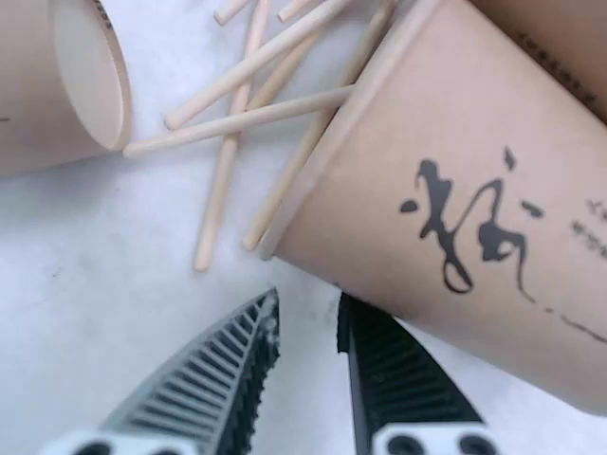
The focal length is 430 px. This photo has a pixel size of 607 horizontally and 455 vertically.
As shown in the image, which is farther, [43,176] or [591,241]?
[43,176]

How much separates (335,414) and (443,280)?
0.095 meters

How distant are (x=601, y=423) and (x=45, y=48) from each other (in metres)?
0.220

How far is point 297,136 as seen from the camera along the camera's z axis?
162 millimetres

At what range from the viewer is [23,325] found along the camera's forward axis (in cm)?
16.5

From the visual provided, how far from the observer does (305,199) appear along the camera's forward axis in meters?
0.094

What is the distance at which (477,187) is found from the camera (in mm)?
88

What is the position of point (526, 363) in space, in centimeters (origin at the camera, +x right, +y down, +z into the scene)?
(6.0, 3.6, 11.2)

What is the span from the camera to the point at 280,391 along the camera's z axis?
6.53 inches

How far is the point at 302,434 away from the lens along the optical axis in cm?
16.6

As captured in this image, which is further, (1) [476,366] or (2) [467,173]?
(1) [476,366]

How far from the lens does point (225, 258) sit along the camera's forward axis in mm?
164

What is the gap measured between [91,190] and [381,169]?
0.123 meters

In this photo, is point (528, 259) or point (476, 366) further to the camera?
point (476, 366)

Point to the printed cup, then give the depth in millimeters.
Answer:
[454, 189], 88 millimeters

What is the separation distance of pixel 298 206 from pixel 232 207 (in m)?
0.073

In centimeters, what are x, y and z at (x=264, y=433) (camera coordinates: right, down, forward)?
(-1.2, 8.1, 16.6)

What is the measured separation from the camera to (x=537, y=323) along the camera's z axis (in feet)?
0.332
